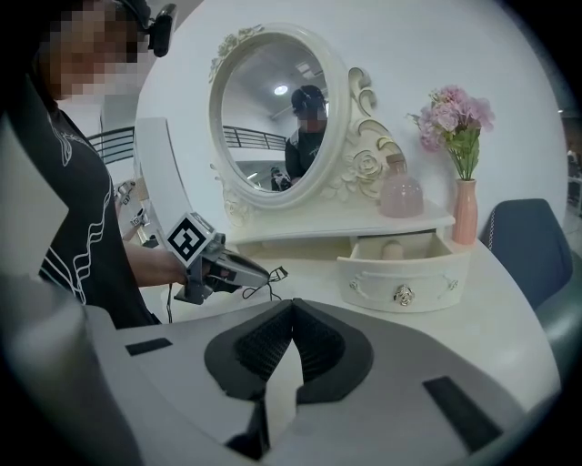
Please determine how far apart the drawer located at column 404, row 272 and the spot at pixel column 205, row 184 are. (Unit: meters) 0.864 m
How far does the drawer located at column 404, row 272 lie from the point of view of this shot, in meters? 0.127 m
Find the distance between the spot at pixel column 297, row 281 and the camera. (Unit: meters) 0.293 m
please estimate depth for the spot at pixel column 174, row 307
(Unit: meters) 0.316 m
